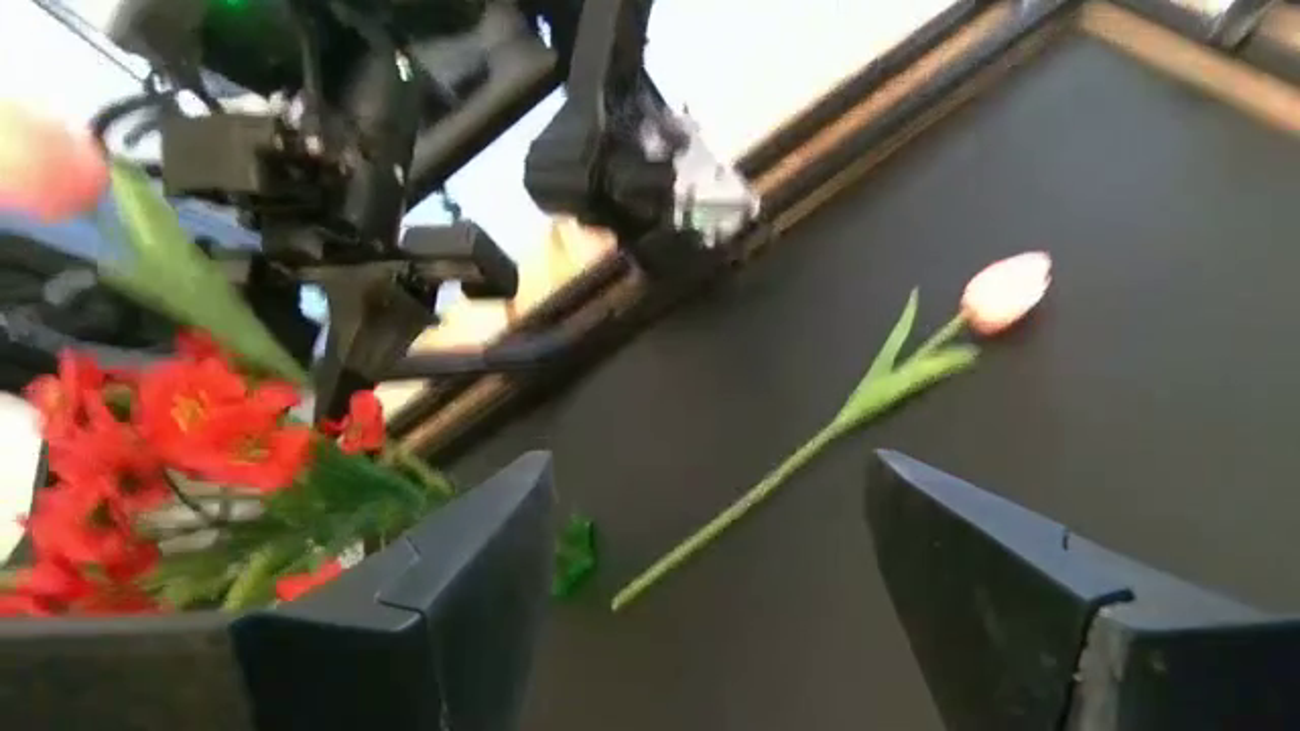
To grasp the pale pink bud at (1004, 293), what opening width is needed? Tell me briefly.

1.4in

